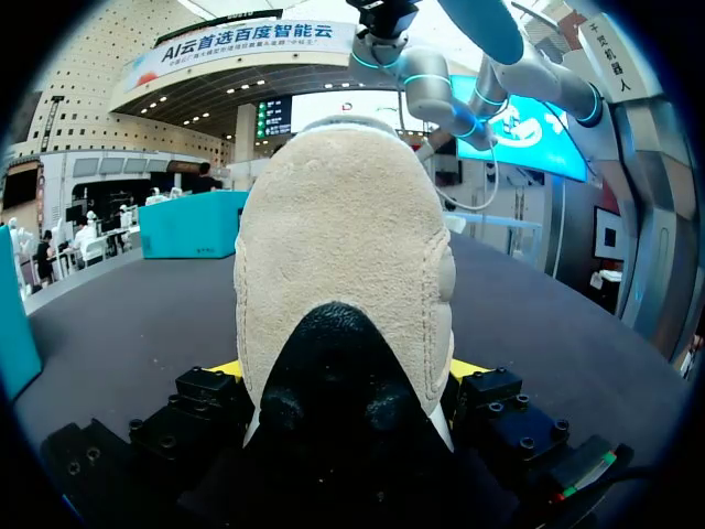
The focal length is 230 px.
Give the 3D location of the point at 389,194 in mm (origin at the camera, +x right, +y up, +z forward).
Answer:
(10, 20, 58)

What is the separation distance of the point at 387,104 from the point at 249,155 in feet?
14.284

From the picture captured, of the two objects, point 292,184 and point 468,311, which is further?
point 468,311

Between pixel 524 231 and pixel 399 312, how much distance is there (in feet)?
10.278

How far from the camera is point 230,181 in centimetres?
632.8

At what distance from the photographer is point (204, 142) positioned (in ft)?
19.457

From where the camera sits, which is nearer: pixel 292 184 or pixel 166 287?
pixel 292 184

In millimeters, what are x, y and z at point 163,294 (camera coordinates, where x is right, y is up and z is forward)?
(-256, -34, 244)

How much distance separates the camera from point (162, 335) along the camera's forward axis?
0.157 m

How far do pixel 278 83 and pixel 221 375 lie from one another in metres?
7.205

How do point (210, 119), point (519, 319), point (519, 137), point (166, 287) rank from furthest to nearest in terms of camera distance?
point (210, 119) > point (519, 137) > point (166, 287) > point (519, 319)

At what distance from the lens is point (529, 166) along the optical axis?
3.534ft

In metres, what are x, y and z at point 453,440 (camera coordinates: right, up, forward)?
(0.038, -0.062, 0.062)

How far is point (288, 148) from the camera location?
0.061 meters

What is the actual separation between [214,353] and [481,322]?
233mm

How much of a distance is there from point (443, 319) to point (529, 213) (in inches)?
149.63

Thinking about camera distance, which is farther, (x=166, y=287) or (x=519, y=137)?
(x=519, y=137)

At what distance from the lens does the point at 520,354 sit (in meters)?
0.138

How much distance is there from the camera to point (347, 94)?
17.290 ft

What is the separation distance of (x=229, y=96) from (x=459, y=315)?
769.0cm

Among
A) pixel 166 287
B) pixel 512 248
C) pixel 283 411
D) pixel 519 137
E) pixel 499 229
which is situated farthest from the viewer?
pixel 499 229

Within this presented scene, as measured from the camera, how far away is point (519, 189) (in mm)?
2803

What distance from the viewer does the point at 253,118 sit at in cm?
575.6
